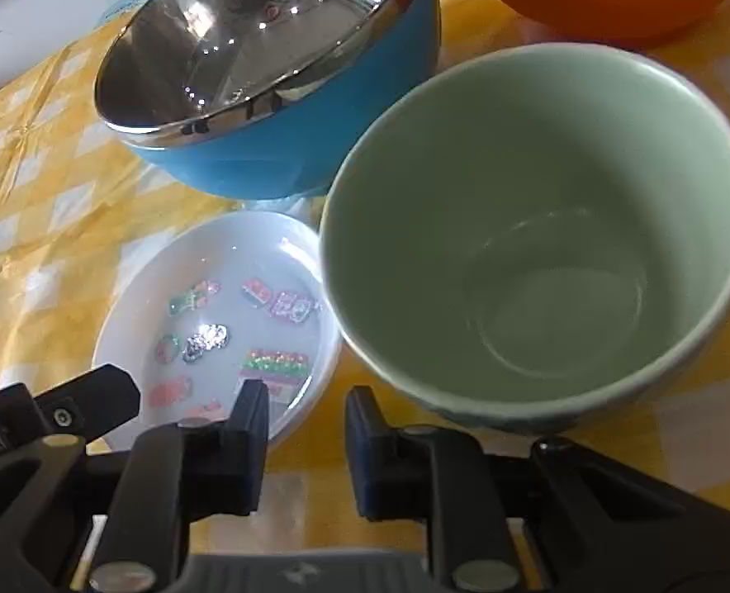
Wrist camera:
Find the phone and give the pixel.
I'd need a view that shows the phone, and this one doesn't.
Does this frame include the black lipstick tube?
No
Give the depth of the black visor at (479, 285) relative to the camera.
I can't answer that: there isn't a black visor in the photo.
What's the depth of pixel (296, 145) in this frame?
17.4 centimetres
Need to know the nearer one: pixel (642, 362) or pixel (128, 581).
Pixel (128, 581)
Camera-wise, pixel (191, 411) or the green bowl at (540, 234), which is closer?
The green bowl at (540, 234)
